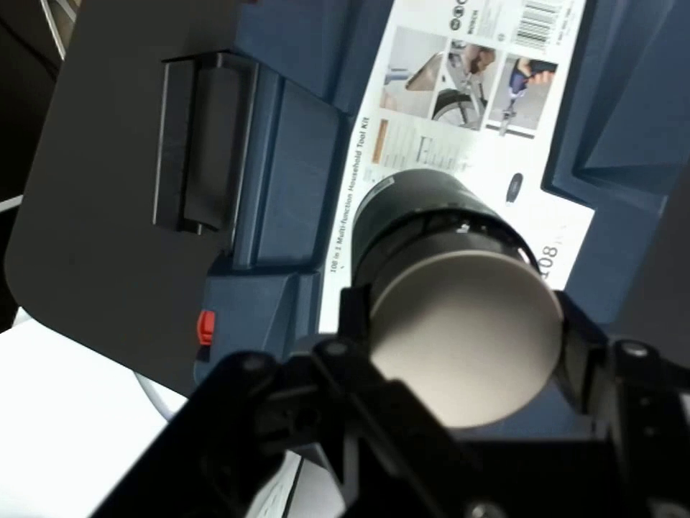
Q: distance camera the pale round lid near (468, 344)
In centimeters, please. Number only.
A: 14.5
Q: distance camera the dark blue tool case near (300, 173)
In centimeters, please. Number only.
A: 33.7
Q: distance camera the white printed sheet near (471, 93)
In centimeters, please. Number only.
A: 29.9
Q: distance camera the surface at (388, 354)
In centimeters, please. Number only.
A: 14.7
Q: distance camera the surface at (439, 287)
In centimeters, please. Number only.
A: 14.2
Q: distance camera the surface at (460, 306)
In centimeters, please. Number only.
A: 14.3
Q: i need the depth for the surface at (577, 407)
In centimeters, please. Number only.
A: 13.6
